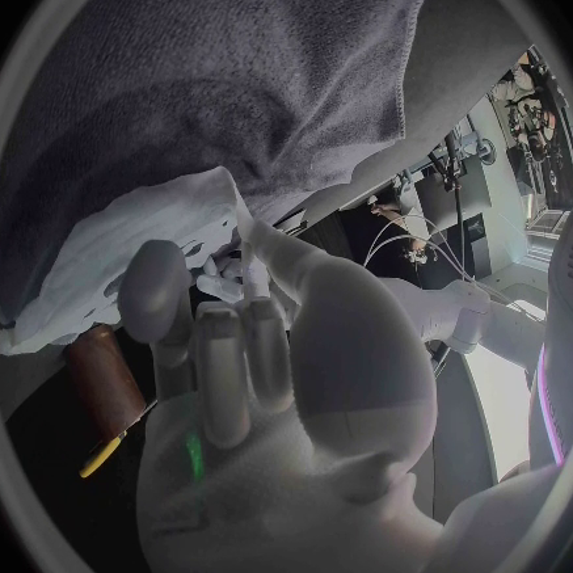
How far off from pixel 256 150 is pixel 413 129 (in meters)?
0.228

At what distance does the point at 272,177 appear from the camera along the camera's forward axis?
0.415 feet

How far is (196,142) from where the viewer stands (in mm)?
61

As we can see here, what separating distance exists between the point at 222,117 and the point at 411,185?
51.73 inches

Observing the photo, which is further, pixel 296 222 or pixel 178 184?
pixel 296 222

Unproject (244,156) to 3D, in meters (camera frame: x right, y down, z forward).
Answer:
(-0.025, -0.061, 0.091)

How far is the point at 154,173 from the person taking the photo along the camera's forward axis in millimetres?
60

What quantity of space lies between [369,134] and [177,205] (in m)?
0.147

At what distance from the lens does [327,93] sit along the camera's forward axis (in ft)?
0.202

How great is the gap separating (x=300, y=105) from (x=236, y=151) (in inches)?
1.52

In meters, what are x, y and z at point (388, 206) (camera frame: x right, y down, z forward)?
(0.982, -0.617, 1.463)

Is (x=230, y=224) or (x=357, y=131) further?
(x=230, y=224)

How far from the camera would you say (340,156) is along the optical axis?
15.5 cm

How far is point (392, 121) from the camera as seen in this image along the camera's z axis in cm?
10.0

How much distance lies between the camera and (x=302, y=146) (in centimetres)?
11.1

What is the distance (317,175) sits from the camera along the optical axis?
176mm

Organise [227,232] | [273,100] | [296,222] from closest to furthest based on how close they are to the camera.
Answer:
[273,100] → [227,232] → [296,222]
